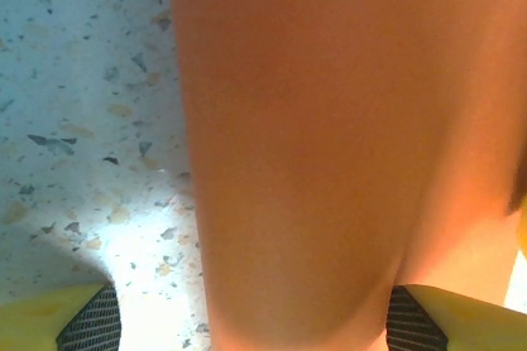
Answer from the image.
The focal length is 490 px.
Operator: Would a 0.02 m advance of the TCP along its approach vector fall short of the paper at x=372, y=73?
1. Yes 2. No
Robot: 2. No
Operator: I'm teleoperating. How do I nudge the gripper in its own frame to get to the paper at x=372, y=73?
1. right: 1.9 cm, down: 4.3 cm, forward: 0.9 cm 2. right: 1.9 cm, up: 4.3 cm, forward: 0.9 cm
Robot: 2. right: 1.9 cm, up: 4.3 cm, forward: 0.9 cm
